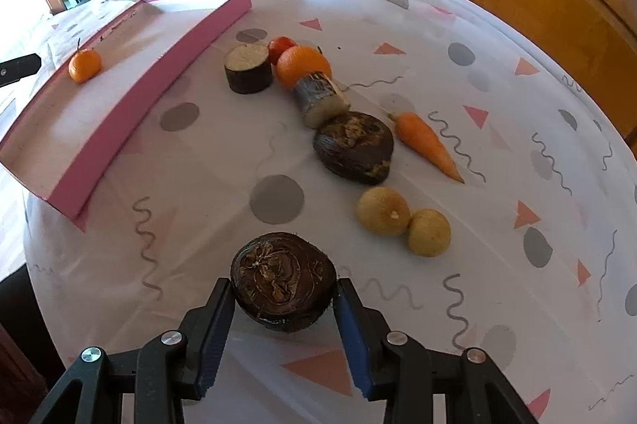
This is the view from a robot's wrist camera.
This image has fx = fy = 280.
**Please state which is bigger in real life, the small yellow-brown fruit located at [383, 212] or the dark round fruit located at [282, 277].**
The dark round fruit.

**Imagine the robot picked up the dark round fruit located at [282, 277] and placed it at the carrot located at [411, 128]. Would it have moved the object closer to the camera or farther from the camera?**
Farther.

**Is the carrot located at [411, 128] to the right of the dark round fruit located at [282, 277] or to the left of it, in the image?**
Right.

**Tell me whether the small red fruit located at [282, 43] needs to go down or up in the image to reach the dark round fruit located at [282, 277].**
Down.

**Left or right: which way does the dark round fruit located at [282, 277] travel to reach the small yellow-brown fruit located at [383, 212] in this shot?**
Right.

**Pretend the robot grabs the small yellow-brown fruit located at [383, 212] and brings it to the small red fruit located at [282, 43]. Does the gripper carry it left or right in the frame?**
Left.

**On the screen, to get to the small red fruit located at [282, 43], which vertical direction does the carrot located at [411, 128] need to take?**
Up.

